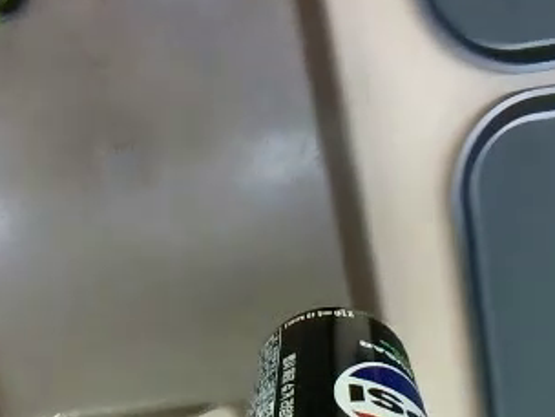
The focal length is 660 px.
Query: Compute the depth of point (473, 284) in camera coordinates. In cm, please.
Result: Approx. 37.7 cm
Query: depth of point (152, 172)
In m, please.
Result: Approx. 0.387 m
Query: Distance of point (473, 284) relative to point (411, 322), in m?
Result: Approx. 0.044 m
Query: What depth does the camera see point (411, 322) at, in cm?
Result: Approx. 38.7 cm
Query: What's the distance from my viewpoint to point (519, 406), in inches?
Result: Approx. 15.1 in
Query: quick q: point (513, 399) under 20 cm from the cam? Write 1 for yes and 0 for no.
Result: 0
